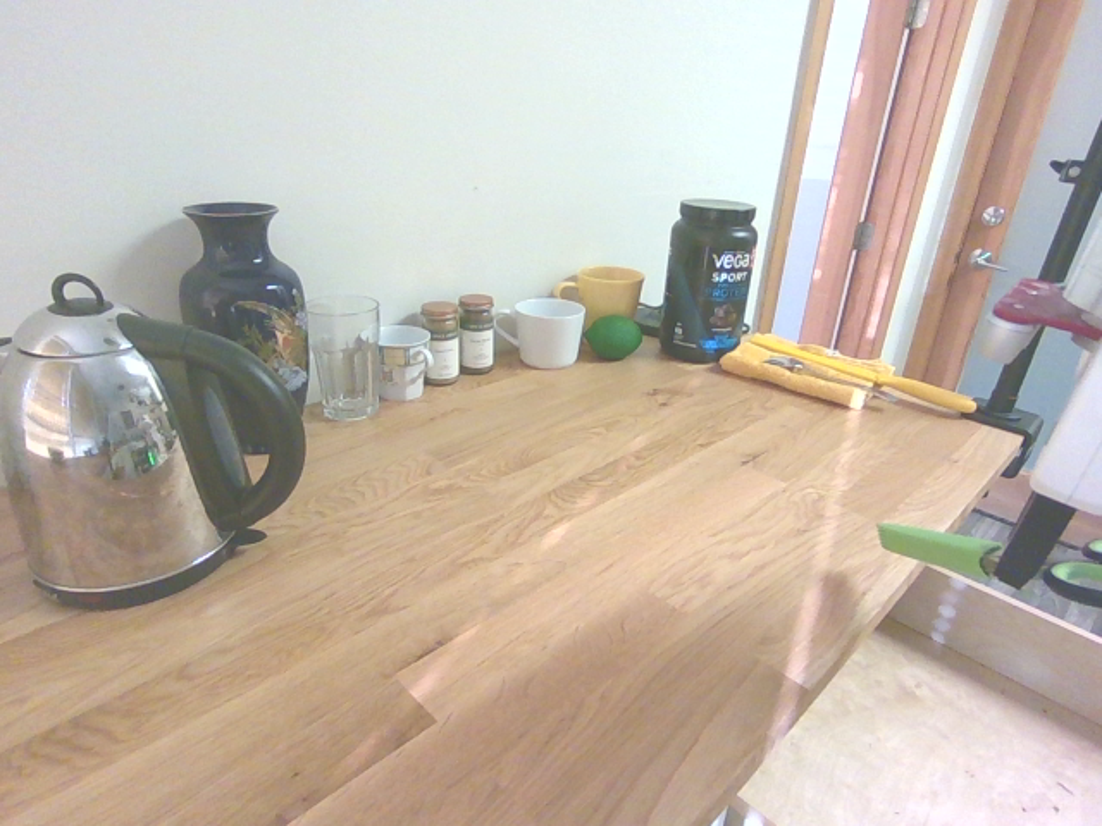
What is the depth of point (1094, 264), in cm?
34.6
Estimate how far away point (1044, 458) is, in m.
0.324
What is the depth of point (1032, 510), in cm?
40.1
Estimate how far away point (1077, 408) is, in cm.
31.1
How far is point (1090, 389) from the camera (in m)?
0.308
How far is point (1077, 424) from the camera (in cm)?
31.2
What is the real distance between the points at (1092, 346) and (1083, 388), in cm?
6.9
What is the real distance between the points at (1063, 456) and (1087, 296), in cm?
9.5
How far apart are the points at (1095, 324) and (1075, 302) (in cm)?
1.6
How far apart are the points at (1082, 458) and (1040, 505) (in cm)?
9.9
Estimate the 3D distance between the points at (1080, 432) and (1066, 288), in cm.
10.5
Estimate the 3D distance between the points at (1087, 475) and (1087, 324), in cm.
10.2
